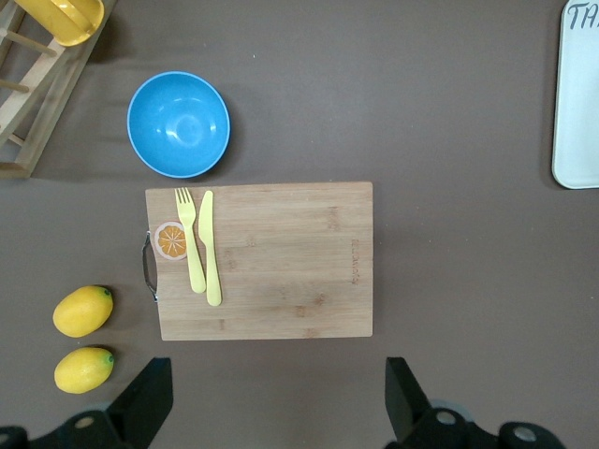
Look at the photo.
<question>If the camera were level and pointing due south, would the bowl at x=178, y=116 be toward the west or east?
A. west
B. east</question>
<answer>B</answer>
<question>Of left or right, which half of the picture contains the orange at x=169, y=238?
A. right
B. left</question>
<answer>B</answer>
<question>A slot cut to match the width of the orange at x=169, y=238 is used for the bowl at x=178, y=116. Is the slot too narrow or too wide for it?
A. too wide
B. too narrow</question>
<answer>B</answer>
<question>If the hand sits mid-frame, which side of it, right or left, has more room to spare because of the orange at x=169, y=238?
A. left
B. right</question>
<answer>B</answer>
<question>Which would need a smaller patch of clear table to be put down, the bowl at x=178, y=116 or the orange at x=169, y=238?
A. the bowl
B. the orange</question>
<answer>B</answer>
